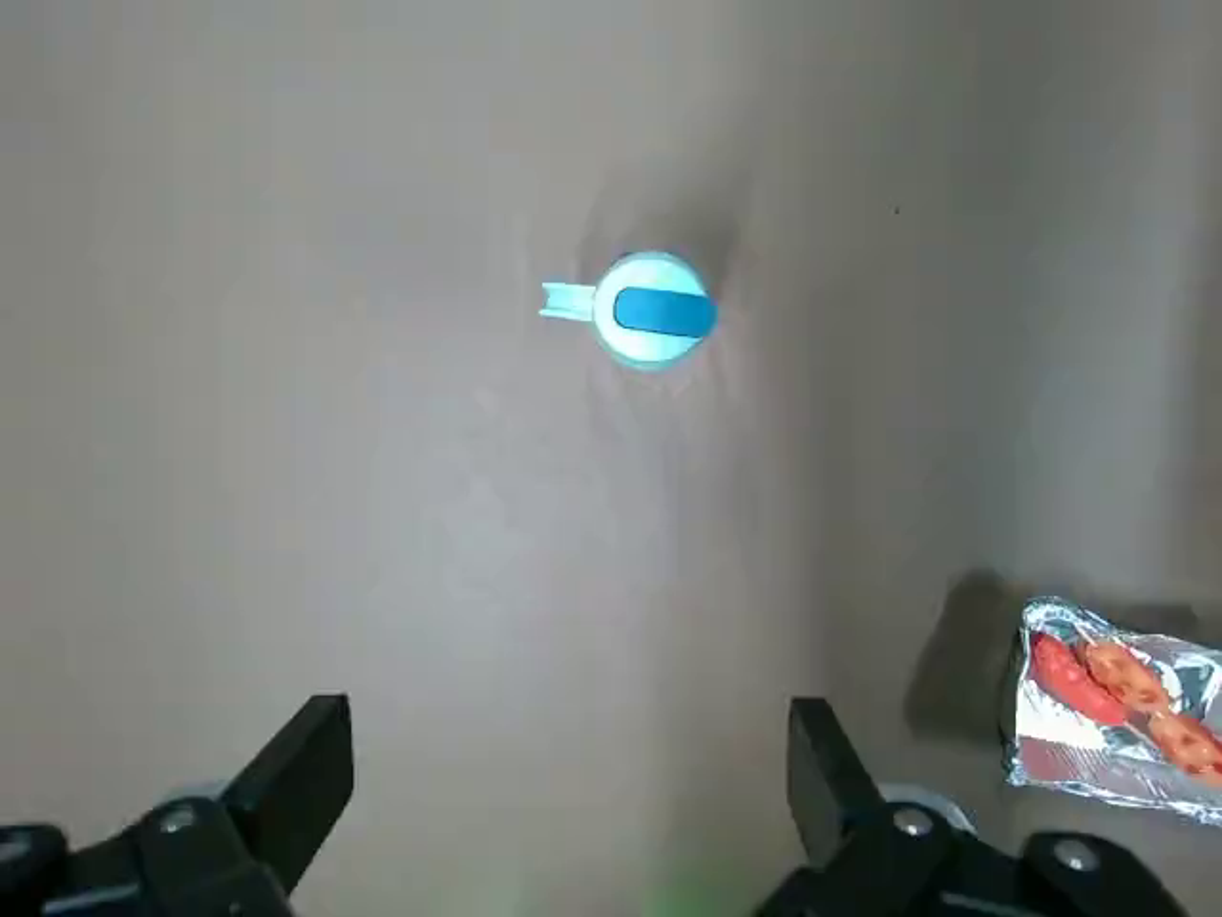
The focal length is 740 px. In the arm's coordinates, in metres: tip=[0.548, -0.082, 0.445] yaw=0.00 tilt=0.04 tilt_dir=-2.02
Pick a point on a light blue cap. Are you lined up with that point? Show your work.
Light blue cap: at (652, 310)
Spot straight below the gripper: (623, 439)
Gap right in the image: about 0.020 m
Gap up in the image: about 0.093 m
Image right, in the arm's axes = (cos(yaw), sin(yaw)) = (cos(0.00), sin(0.00)) = (1.000, 0.000)
Image up, in the arm's axes = (-sin(yaw), cos(yaw)) = (0.000, 1.000)
Move = gap right * image right + gap up * image up = 0.020 * (1.000, 0.000) + 0.093 * (0.000, 1.000) = (0.020, 0.093) m
Goal = tip + move = (0.548, -0.082) + (0.020, 0.093) = (0.568, 0.011) m
Distance to move = sqrt(0.020^2 + 0.093^2) = 0.095 m
Lined up (within 0.02 m)? 0.095 >= 0.02, so no
